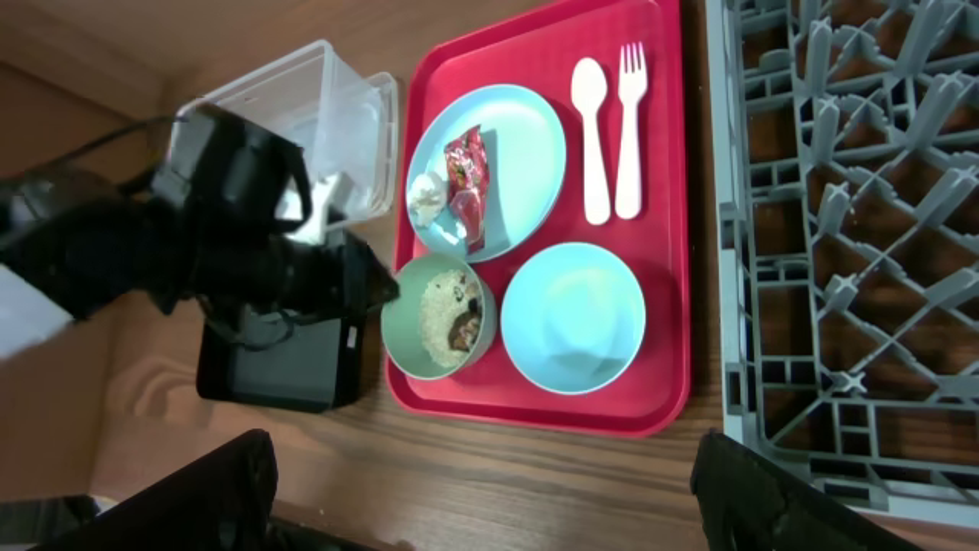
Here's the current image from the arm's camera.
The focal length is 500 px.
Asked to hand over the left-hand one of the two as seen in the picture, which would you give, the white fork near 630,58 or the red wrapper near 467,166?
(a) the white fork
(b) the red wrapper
(b) the red wrapper
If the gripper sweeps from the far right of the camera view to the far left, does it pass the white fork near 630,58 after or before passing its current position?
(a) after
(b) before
(b) before
